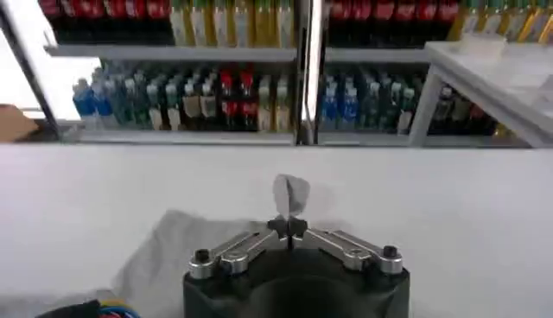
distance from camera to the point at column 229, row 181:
0.296 m
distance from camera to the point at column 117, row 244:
0.229 m
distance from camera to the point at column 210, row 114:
1.131 m
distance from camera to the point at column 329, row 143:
1.122 m
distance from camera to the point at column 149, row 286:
0.200 m
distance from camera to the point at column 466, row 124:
1.144 m
